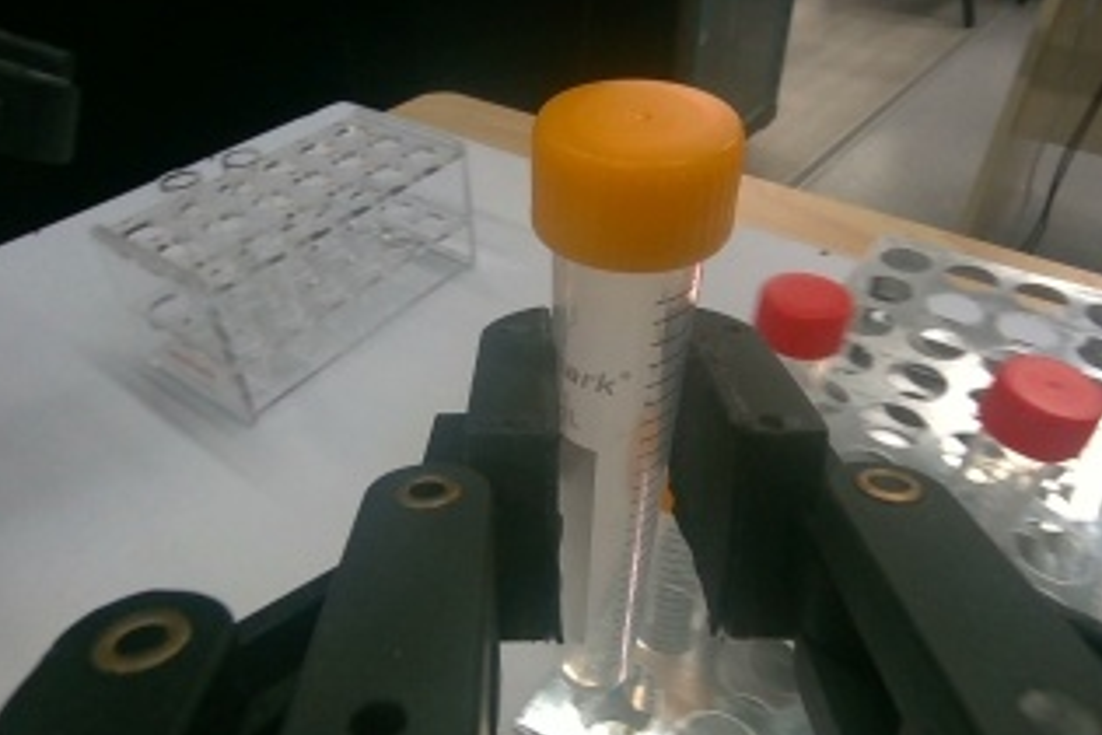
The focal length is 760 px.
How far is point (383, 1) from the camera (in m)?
1.048
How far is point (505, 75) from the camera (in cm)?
129.9
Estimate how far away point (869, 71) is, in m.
2.573
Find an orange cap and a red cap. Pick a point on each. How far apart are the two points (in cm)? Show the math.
Orange cap: pixel (638, 141), depth ≈ 6.4 cm
Red cap: pixel (802, 309), depth ≈ 16.4 cm
Gap across the image ≈ 4.6 cm
Depth gap = 16.4 − 6.4 = 10.0 cm
Distance = √(gap across the image² + depth gap²) = √(4.6² + 10.0²) = 11.0 cm
